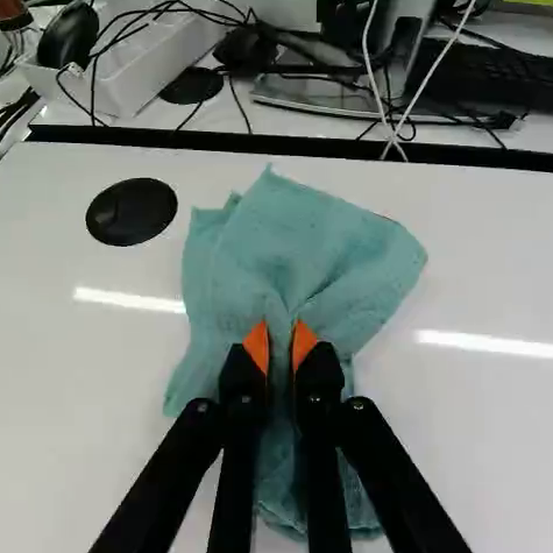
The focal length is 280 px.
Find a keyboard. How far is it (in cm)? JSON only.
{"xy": [475, 73], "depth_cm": 31.9}
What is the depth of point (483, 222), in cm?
26.5
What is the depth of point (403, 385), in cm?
19.9
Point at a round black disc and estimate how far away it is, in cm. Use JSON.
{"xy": [136, 207], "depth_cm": 27.9}
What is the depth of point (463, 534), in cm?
15.9
